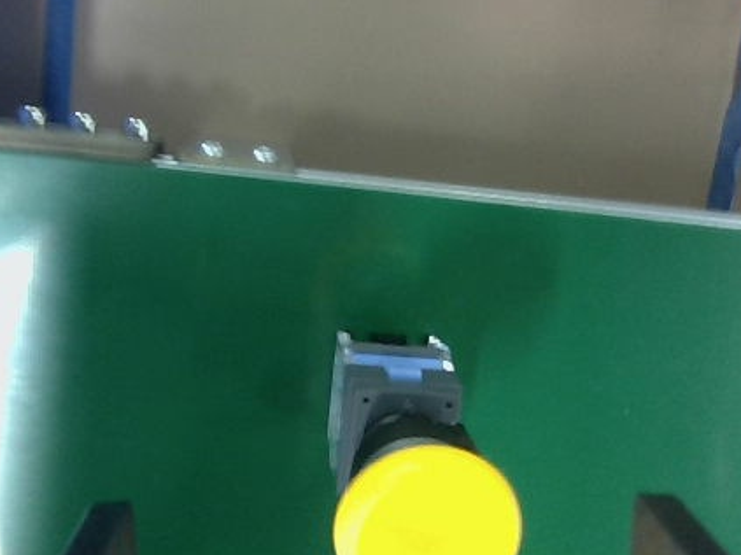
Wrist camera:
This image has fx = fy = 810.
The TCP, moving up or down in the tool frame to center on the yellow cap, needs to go 0.6 cm down.
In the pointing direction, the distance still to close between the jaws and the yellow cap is 0.7 cm.
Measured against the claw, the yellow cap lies right.
